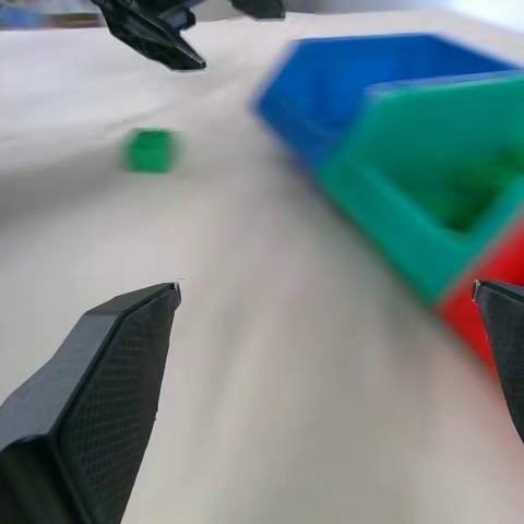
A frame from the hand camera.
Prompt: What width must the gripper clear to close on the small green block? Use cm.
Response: 3.4 cm

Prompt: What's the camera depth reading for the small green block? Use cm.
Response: 30.4 cm

